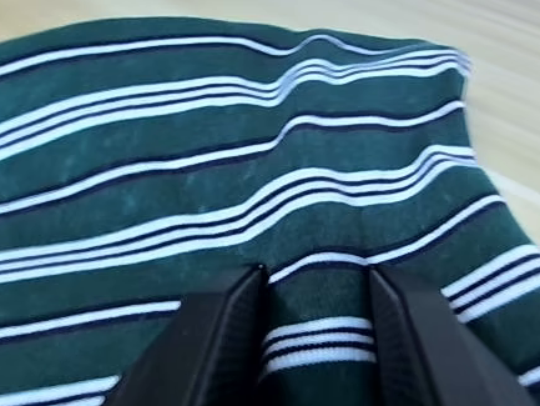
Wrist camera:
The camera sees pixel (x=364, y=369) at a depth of 3.3 inches.
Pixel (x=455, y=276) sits 3.6 inches from the camera.
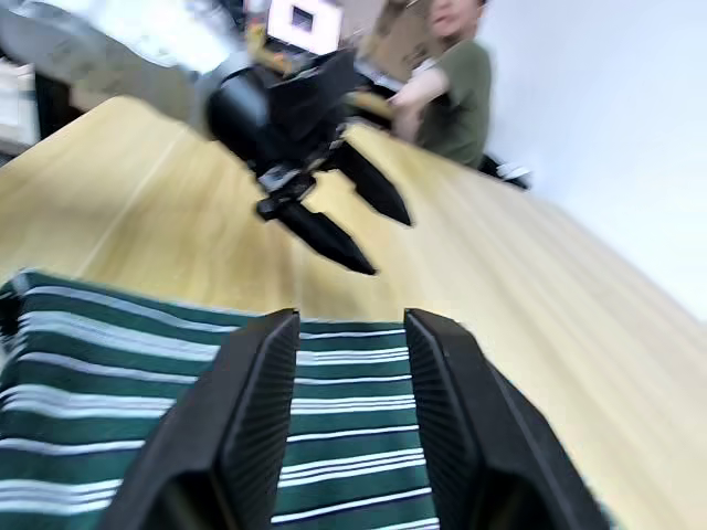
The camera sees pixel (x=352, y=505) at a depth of 6.6 inches.
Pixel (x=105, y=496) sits 5.2 inches from the camera.
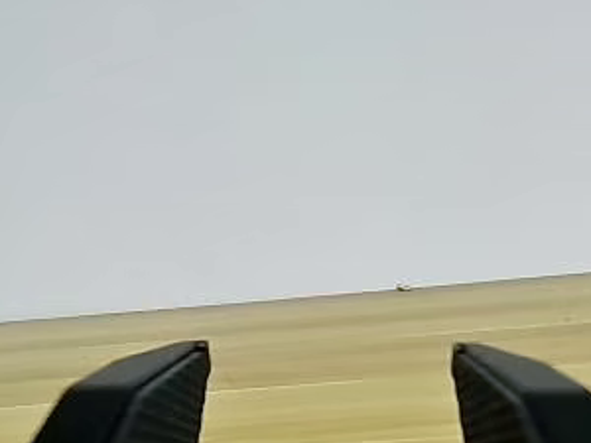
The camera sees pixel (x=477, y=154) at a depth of 28.7 inches.
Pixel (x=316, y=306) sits 28.6 inches from the camera.
